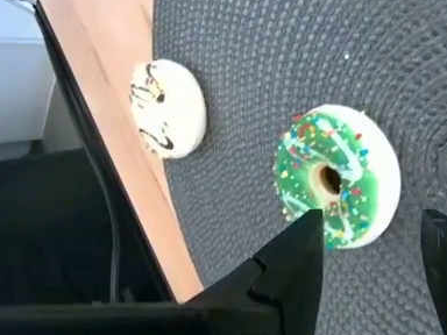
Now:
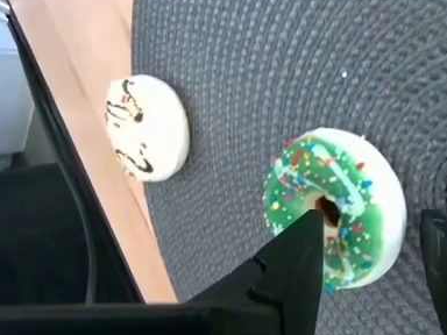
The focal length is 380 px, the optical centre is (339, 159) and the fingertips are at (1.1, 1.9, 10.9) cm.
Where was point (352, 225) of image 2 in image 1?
[351, 189]
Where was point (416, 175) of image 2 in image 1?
[410, 146]
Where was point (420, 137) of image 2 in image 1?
[414, 112]
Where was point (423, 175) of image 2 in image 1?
[416, 146]
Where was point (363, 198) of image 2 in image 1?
[361, 165]
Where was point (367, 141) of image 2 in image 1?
[366, 115]
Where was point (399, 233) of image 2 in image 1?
[394, 197]
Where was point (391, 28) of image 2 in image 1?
[388, 13]
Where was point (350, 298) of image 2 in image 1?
[352, 260]
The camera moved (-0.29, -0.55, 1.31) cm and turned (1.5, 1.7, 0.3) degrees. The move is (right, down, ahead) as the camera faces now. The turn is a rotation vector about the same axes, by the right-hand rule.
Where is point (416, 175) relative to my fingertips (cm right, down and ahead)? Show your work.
Same point in image 1: (410, 146)
Lens distortion: small
Corrected for the turn = (410, 146) rotated by (-1.5, -1.7, -0.3) degrees = (398, 156)
Parallax in y = 156 - 175 = -19 px
Pixels from centre = 156 - 159 = -3 px
Depth = (focal length * move down - pixels from centre * move ahead) / parallax = (380 * (-0.55) - (-3) * 1.31) / (-19) = (-209 - (-3.93)) / (-19) = -205.07 / (-19) = 10.8 cm
Right of the camera = (x - centre x) * depth / focal length = (416 - 339) * 10.8 / 380 = 2.2 cm
Down from the camera = (y - centre y) * depth / focal length = (175 - 159) * 10.8 / 380 = 0.5 cm
Offset = (right, down, depth) - fingertips = (2.2, 0.5, 10.8) - (1.1, 1.9, 10.9) = (1.1, -1.4, -0.1) cm
If I closed now, would that point be between the fingertips? maybe
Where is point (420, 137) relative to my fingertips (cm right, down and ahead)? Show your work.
Same point in image 1: (414, 112)
Lens distortion: small
Corrected for the turn = (414, 112) rotated by (-1.5, -1.7, -0.3) degrees = (402, 122)
Parallax in x = 402 - 420 = -18 px
Pixels from centre = 402 - 339 = 63 px
Depth = (focal length * move right - pixels from centre * move ahead) / parallax = (380 * (-0.29) - 63 * 1.31) / (-18) = (-110.2 - 82.53) / (-18) = -192.73 / (-18) = 10.7 cm
Right of the camera = (x - centre x) * depth / focal length = (420 - 339) * 10.7 / 380 = 2.3 cm
Down from the camera = (y - centre y) * depth / focal length = (137 - 159) * 10.7 / 380 = -0.6 cm
Offset = (right, down, depth) - fingertips = (2.3, -0.6, 10.7) - (1.1, 1.9, 10.9) = (1.2, -2.5, -0.2) cm
If I closed now, would that point be between the fingertips? no
